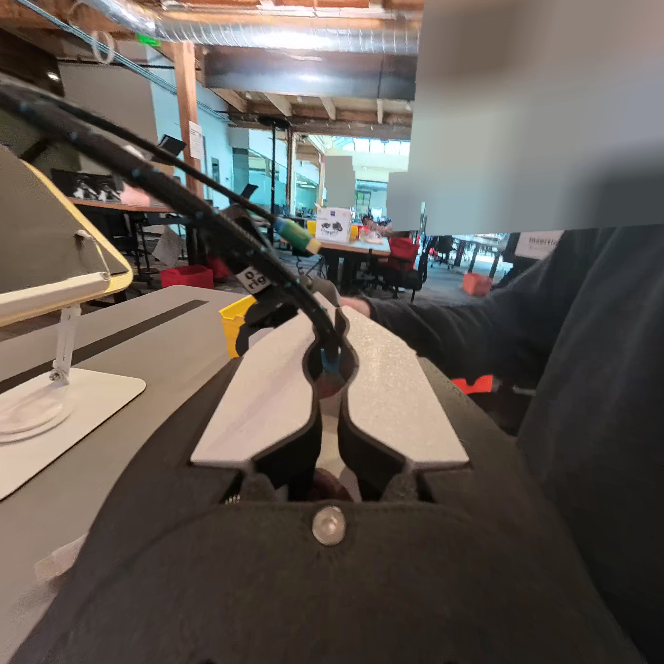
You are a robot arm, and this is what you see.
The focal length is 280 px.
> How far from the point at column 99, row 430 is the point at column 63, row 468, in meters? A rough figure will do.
0.06 meters
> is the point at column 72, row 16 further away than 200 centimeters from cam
yes
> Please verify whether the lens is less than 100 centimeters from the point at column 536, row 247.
yes
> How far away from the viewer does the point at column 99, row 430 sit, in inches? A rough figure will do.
14 inches
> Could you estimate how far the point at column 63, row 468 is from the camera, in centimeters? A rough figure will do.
31 centimeters
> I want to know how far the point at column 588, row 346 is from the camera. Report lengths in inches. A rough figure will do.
10 inches
